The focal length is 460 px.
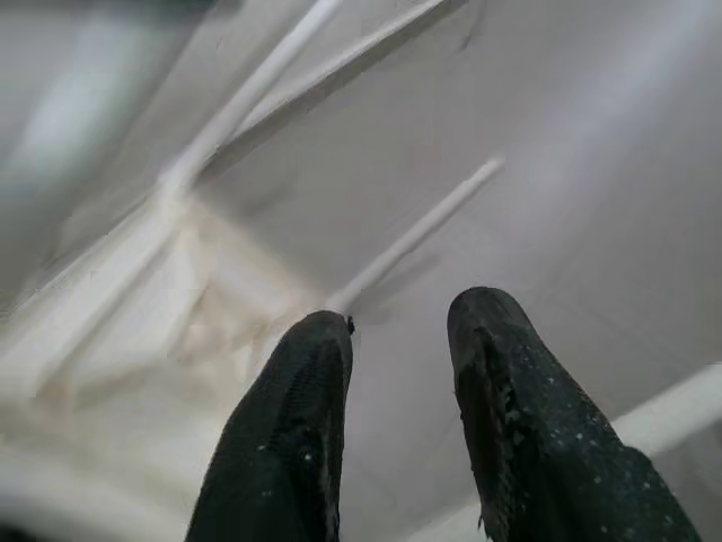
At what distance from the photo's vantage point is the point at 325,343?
0.257 ft

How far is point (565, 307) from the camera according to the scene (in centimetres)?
90.1

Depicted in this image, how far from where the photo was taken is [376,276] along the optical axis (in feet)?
2.876

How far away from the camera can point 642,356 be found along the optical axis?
87.4cm

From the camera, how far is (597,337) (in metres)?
0.881

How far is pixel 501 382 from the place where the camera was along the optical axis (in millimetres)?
67

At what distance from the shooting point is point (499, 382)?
0.220 feet

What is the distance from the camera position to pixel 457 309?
0.094m
